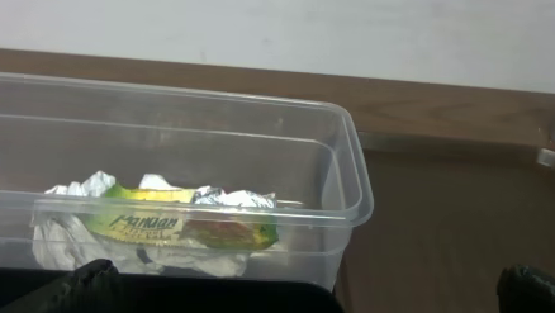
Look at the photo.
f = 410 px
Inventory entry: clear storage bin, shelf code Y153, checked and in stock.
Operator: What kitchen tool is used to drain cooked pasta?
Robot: A colander
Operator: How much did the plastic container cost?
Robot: The photo doesn't show what the container cost, so I can't tell.
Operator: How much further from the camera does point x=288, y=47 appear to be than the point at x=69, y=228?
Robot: 38.3 cm
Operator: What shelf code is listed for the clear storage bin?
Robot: The shelf code listed for the clear storage bin is Y153.
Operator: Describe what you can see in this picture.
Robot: A clear plastic container on the left holds crumpled whitish, silvery material and a yellow and green wrapper with dark lettering. Beside it is a dark brown surface, with a brown strip and a pale wall behind. Dark gripper parts show along the bottom edge.
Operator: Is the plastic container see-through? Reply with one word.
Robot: Yes
